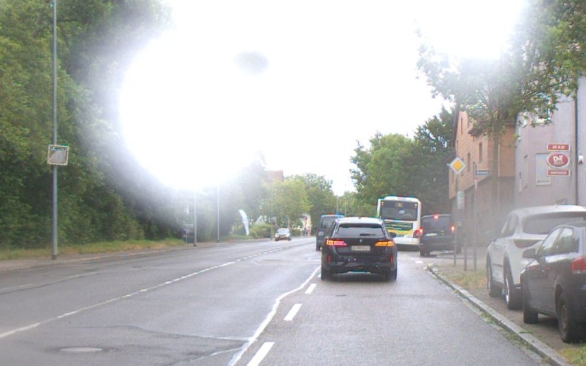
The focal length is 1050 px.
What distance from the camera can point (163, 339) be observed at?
12235 mm

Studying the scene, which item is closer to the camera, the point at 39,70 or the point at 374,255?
the point at 374,255

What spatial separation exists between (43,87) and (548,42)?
23.4 metres

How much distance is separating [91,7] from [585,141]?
26414 millimetres

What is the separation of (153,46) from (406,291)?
40.0 meters

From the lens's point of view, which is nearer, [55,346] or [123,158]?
[55,346]

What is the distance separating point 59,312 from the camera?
1557 centimetres

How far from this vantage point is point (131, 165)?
196 ft

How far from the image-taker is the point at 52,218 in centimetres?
4941

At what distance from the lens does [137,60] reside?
66448mm

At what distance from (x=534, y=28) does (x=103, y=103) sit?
3488cm

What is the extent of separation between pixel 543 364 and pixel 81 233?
161 feet

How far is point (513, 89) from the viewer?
934 inches

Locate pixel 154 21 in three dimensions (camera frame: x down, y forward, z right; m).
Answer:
(-8.46, 58.96, -7.59)

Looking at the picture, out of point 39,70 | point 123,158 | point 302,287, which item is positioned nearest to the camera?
point 302,287

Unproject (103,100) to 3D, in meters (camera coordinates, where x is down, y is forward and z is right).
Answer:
(-4.06, 55.19, -9.72)

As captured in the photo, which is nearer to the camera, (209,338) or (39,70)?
(209,338)

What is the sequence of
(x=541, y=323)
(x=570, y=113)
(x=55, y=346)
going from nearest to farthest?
(x=55, y=346) < (x=541, y=323) < (x=570, y=113)

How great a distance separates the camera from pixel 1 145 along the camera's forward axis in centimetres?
3685

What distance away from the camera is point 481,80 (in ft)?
86.8

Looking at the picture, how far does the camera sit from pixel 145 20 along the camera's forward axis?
58.2 meters

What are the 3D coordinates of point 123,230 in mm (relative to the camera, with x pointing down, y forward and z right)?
(2897, 68200, -10798)

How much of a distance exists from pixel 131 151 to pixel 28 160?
1560 cm
